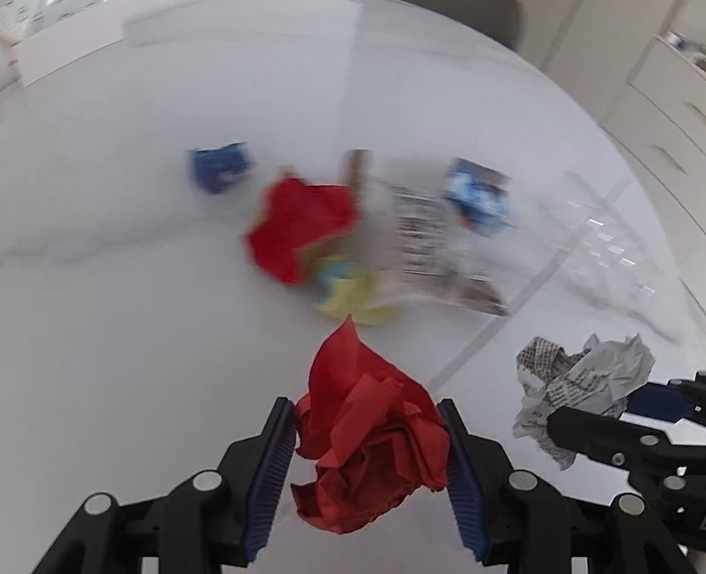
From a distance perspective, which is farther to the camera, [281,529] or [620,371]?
[281,529]

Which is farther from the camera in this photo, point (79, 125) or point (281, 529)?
point (79, 125)

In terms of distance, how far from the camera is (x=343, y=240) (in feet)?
0.736

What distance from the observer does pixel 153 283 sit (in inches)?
9.11

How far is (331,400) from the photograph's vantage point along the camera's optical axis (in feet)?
0.343

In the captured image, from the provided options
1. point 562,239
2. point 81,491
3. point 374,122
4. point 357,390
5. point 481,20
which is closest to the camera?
point 357,390

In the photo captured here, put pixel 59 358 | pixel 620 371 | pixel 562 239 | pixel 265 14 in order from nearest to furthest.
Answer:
pixel 620 371
pixel 59 358
pixel 562 239
pixel 265 14

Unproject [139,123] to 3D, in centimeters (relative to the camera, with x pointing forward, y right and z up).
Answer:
(32.1, -22.2, 17.5)

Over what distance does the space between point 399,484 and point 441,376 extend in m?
0.142

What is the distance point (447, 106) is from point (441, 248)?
0.903 feet

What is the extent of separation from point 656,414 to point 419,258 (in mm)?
154

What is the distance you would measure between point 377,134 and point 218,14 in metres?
0.460

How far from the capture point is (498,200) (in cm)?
27.8

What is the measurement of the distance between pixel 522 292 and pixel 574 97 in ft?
6.107

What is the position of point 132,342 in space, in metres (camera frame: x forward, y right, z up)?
(0.207, -0.140, -0.032)

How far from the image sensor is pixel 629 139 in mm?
1379

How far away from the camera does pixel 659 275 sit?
0.327 metres

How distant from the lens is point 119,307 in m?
0.218

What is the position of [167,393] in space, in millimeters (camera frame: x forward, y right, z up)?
(195, -109, -60)

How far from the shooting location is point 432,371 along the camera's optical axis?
0.747 ft

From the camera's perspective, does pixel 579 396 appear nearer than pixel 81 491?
Yes

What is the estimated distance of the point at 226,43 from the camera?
438 millimetres

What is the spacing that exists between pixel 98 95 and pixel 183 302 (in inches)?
14.00
